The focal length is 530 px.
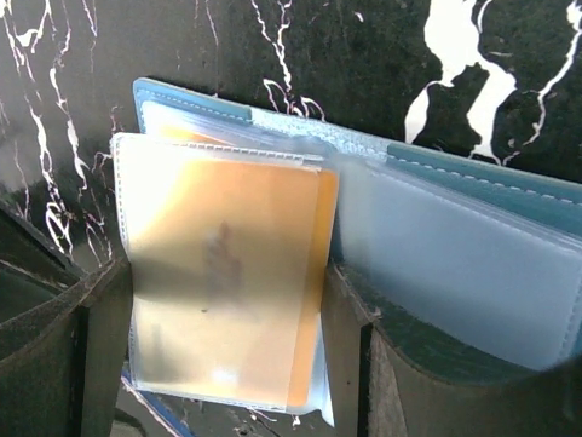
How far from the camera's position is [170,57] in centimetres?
16.3

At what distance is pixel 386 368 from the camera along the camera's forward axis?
7.9cm

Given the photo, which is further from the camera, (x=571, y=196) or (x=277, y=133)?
(x=277, y=133)

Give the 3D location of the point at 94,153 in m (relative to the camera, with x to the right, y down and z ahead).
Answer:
(-0.086, -0.029, 0.223)

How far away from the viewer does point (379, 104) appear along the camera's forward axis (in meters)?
0.12

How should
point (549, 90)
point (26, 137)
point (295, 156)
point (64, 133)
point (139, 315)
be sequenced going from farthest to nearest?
point (26, 137)
point (64, 133)
point (139, 315)
point (295, 156)
point (549, 90)

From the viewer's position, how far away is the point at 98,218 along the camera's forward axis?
0.25 m

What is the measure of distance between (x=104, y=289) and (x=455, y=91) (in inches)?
3.35

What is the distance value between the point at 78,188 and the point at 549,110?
0.21 meters

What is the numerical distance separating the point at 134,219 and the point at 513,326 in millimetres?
94

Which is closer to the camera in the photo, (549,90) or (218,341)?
(549,90)

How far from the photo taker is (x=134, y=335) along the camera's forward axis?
0.517ft

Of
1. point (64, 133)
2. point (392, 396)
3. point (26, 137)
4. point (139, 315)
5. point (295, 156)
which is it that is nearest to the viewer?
point (392, 396)

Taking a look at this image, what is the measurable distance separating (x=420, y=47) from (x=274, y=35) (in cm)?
4.1

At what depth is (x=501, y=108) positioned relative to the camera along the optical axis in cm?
10.5

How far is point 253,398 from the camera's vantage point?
0.543 feet

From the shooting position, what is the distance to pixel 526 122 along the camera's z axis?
0.10m

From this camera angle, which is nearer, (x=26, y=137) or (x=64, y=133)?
(x=64, y=133)

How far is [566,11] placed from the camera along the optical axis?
9.1cm

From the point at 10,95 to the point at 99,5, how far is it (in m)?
0.11

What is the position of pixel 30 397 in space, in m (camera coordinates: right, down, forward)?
(-0.037, 0.026, 0.072)

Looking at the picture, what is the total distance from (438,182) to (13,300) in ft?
0.43

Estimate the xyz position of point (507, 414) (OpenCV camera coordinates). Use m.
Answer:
(0.019, 0.017, 0.048)
